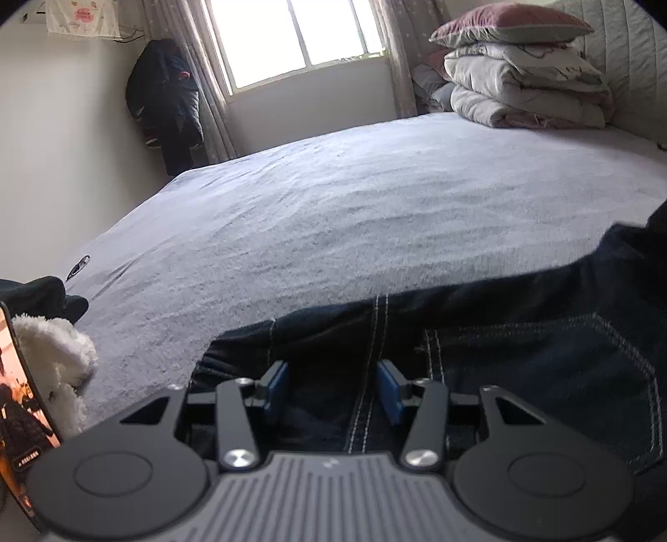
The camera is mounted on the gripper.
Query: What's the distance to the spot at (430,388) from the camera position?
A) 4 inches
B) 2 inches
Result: A)
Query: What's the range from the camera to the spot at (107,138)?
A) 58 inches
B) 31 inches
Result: A)
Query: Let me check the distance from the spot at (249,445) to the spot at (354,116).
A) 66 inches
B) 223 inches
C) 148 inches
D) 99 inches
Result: D)
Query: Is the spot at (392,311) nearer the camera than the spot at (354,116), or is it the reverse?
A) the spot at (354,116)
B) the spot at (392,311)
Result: B)
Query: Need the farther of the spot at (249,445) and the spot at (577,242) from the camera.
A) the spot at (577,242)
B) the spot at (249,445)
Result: A)
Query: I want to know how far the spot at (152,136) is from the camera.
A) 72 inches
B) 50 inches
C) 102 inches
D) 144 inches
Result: A)
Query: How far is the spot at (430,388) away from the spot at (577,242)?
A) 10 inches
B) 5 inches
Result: A)
